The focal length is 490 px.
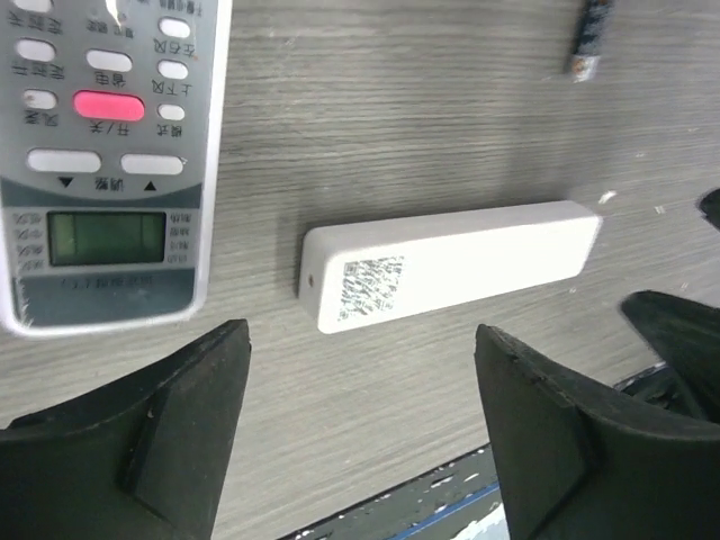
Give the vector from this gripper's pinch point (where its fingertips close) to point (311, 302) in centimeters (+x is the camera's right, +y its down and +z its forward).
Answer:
(-1.7, -0.7, 2.9)

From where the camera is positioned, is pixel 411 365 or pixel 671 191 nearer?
pixel 411 365

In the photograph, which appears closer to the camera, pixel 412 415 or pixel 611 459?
pixel 611 459

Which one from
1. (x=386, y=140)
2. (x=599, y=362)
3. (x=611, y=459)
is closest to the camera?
(x=611, y=459)

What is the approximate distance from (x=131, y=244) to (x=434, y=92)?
4.48 inches

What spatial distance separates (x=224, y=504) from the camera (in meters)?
0.235

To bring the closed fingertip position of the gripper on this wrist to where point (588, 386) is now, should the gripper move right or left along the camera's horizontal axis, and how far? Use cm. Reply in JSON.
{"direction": "right", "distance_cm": 4.4}

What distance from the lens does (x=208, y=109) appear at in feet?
0.404

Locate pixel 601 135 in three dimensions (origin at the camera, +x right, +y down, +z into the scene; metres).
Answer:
(0.118, -0.066, 0.234)

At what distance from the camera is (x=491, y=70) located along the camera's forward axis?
181 mm

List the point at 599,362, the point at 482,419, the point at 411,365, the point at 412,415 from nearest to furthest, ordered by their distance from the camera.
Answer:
the point at 411,365
the point at 412,415
the point at 482,419
the point at 599,362

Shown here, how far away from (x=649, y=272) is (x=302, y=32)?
0.310 m

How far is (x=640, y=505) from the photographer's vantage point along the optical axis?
0.061 m

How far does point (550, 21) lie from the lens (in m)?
0.183

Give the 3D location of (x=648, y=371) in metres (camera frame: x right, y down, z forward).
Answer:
(0.270, 0.095, 0.447)

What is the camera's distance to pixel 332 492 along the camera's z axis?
0.915 feet

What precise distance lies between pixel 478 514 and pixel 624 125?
0.327 meters

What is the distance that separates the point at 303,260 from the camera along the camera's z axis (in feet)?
0.593

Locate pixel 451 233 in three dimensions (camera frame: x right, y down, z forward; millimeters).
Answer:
(35, -14, 187)

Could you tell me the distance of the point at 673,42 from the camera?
22.6 centimetres

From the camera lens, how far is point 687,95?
25.3cm

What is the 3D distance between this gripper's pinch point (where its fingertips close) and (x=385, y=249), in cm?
3.6

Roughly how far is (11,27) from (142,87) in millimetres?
25

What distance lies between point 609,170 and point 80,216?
0.243 m

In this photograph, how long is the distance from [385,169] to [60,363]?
0.419ft

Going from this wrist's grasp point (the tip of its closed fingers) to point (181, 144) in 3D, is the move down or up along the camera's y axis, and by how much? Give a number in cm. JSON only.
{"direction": "up", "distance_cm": 5.1}

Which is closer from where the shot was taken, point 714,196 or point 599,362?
point 714,196
